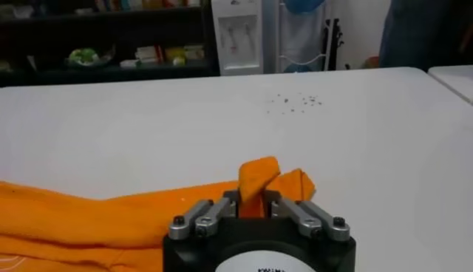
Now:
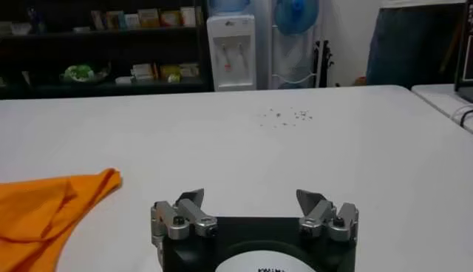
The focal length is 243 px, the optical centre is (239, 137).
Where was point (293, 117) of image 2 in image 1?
[302, 102]
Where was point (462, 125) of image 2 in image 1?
out of view
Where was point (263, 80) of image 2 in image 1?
[270, 61]
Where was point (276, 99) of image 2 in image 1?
[283, 83]
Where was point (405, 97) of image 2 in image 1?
[421, 81]
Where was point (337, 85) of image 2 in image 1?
[347, 67]
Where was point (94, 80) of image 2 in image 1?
[98, 64]
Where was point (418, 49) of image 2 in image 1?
[437, 27]
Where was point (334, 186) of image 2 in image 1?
[344, 177]
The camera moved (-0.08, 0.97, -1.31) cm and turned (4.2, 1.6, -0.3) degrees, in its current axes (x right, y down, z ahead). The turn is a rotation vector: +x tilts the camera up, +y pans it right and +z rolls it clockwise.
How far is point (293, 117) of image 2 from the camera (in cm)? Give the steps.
In image 1: (302, 102)
Lens distortion: small
Without the rotation = (302, 102) rotated by (-4.2, -1.6, 0.3) degrees = (294, 121)
Shift in y = 121 - 117 = 4 px, too small to triangulate
Estimated depth ≈ 53.0 cm
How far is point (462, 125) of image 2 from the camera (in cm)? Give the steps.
In image 1: out of view, so can't triangulate
Estimated depth ≈ 45.4 cm
